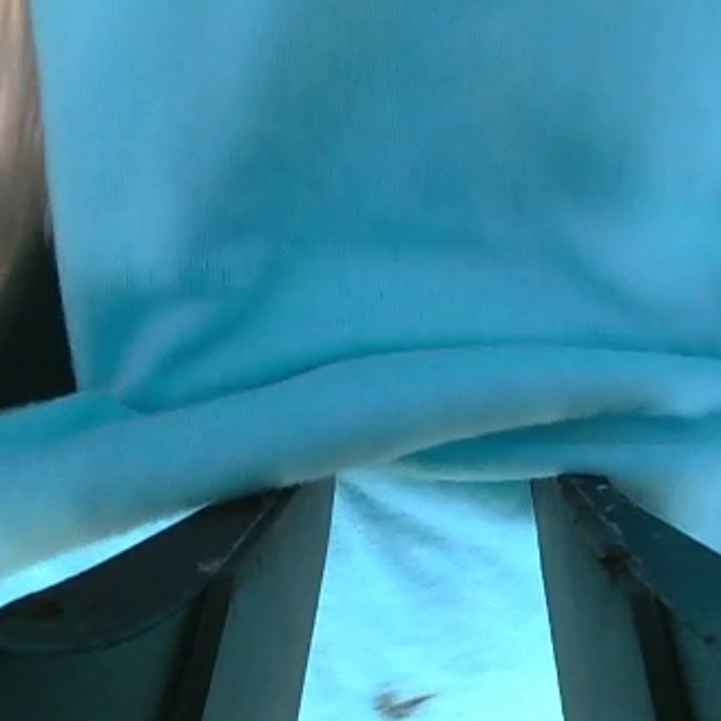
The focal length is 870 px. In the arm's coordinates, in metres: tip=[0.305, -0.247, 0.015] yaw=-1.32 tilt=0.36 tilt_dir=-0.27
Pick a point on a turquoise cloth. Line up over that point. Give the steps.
Turquoise cloth: at (677, 151)
Where the gripper would land: (425, 458)
Error right in the picture ≈ 0.037 m
Error up in the picture ≈ 0.053 m
Picture right, in the arm's axes = (cos(yaw), sin(yaw)) = (cos(-1.32), sin(-1.32)) = (0.248, -0.969)
Picture up, in the arm's axes = (-sin(yaw), cos(yaw)) = (0.969, 0.248)
Move = error right * picture right + error up * picture up = 0.037 * (0.248, -0.969) + 0.053 * (0.969, 0.248) = (0.061, -0.023) m
Target = tip + move = (0.305, -0.247) + (0.061, -0.023) = (0.366, -0.270) m
Distance to move = sqrt(0.061^2 + (-0.023)^2) = 0.065 m
Already lined up (within 0.02 m)? 0.065 >= 0.02, so no
